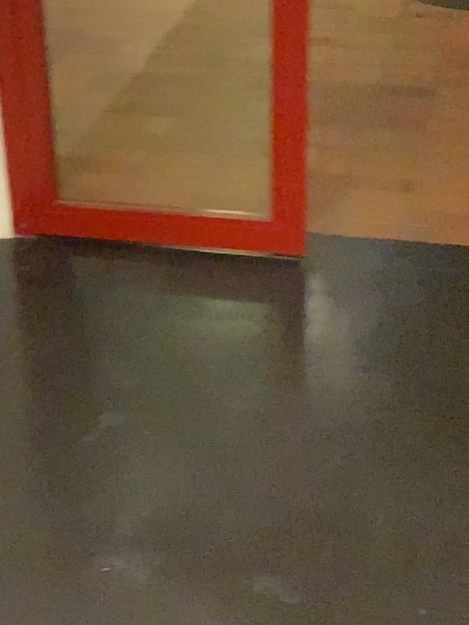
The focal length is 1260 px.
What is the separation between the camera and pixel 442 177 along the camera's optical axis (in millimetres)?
3664

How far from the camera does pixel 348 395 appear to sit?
268 cm

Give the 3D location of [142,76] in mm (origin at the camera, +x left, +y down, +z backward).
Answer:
(338, -863, -4555)

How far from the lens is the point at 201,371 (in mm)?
2776

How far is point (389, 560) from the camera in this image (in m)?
2.23

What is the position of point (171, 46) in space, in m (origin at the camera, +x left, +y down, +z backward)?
(0.25, -1.04, -4.87)

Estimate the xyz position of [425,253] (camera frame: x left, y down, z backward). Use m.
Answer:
(-0.49, -0.15, -3.25)

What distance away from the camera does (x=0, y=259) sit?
10.7 feet

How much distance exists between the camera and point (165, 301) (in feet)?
10.0

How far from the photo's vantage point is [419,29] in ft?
16.2

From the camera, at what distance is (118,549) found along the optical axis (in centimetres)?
226

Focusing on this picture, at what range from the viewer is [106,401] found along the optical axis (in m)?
2.68
